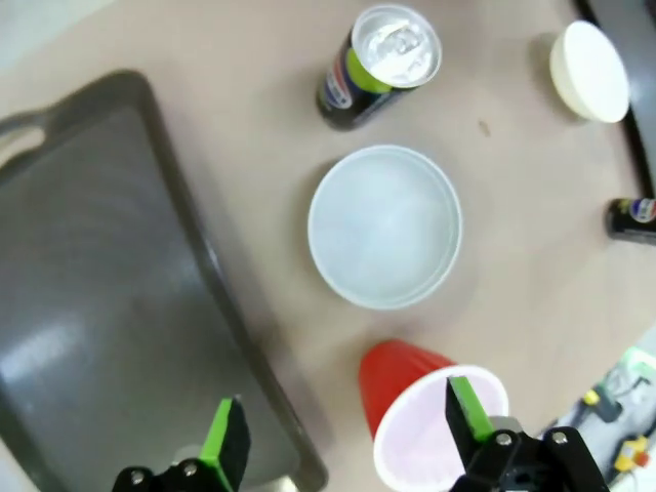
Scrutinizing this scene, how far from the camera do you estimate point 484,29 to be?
0.303m

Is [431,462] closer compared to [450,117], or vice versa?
[431,462]

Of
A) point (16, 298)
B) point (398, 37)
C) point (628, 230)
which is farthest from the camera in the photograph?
point (628, 230)

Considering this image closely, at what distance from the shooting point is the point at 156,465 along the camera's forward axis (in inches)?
10.91

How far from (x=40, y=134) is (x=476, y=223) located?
0.388m

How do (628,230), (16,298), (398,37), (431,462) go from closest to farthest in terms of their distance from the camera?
(398,37) < (431,462) < (16,298) < (628,230)

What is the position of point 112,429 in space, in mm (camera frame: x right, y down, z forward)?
(-192, 159, 266)

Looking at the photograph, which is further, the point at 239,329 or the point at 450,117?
the point at 450,117

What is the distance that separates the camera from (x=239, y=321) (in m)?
0.264

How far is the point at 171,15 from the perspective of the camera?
0.248 m

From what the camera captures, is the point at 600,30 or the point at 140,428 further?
the point at 600,30

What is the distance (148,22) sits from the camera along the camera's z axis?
245mm

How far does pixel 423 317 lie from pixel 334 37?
0.253 m

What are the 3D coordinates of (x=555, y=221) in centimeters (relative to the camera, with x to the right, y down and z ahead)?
(23.7, -3.1, 33.7)

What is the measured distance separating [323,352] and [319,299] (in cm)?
4.5

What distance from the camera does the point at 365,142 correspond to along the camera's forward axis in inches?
11.45

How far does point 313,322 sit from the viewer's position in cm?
29.6

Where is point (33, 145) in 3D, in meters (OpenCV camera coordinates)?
(-0.245, -0.089, 0.231)

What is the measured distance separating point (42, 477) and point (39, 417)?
0.238ft

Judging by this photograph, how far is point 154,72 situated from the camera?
0.826 feet

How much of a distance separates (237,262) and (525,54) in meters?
0.354

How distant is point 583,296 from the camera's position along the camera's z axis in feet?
1.172

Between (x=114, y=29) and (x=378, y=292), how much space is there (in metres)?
0.321
